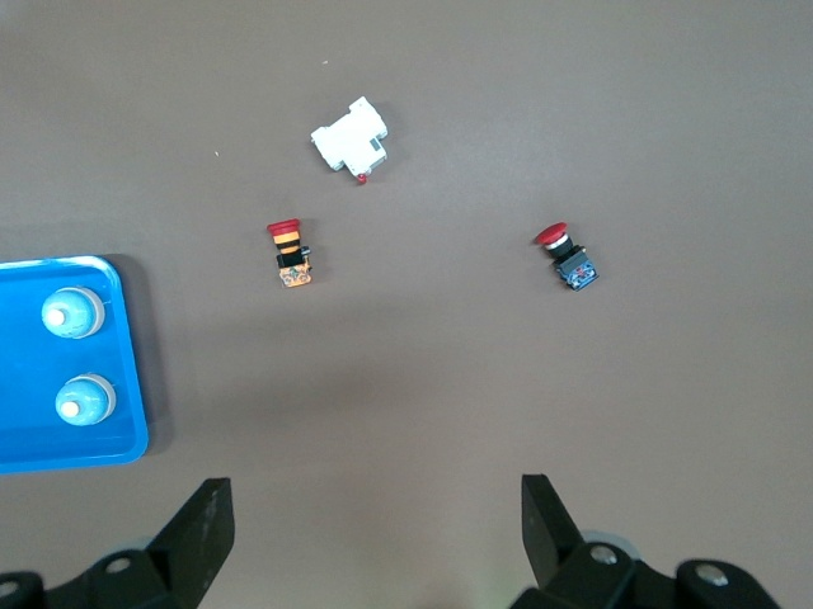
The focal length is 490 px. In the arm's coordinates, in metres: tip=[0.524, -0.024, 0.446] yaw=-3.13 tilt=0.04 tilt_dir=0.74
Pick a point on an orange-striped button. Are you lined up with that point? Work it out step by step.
Orange-striped button: pixel (291, 253)
Where the gripper would land: (408, 302)
Offset right in the image: about -0.135 m
Offset up in the image: about 0.064 m
Image right, in the arm's axes = (cos(yaw), sin(yaw)) = (cos(-3.13), sin(-3.13)) = (-1.000, -0.012)
Image up, in the arm's axes = (-sin(yaw), cos(yaw)) = (0.012, -1.000)
Move = offset right * image right + offset up * image up = -0.135 * (-1.000, -0.012) + 0.064 * (0.012, -1.000) = (0.136, -0.062) m
Goal = tip + move = (0.524, -0.024) + (0.136, -0.062) = (0.660, -0.086) m
Distance to move = sqrt(0.136^2 + (-0.062)^2) = 0.149 m
Lined up (within 0.02 m)? 0.149 >= 0.02, so no
